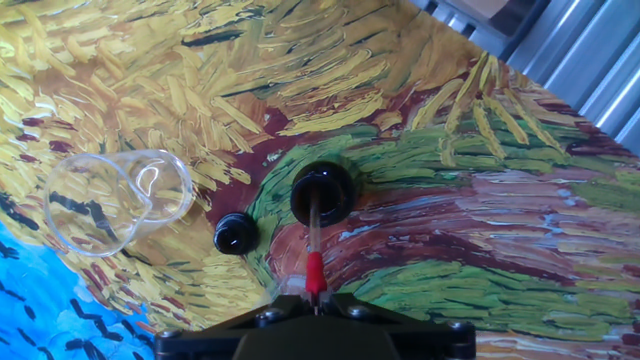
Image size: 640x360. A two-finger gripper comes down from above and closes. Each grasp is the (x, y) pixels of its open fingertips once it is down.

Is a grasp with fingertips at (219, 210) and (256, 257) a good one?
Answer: Yes

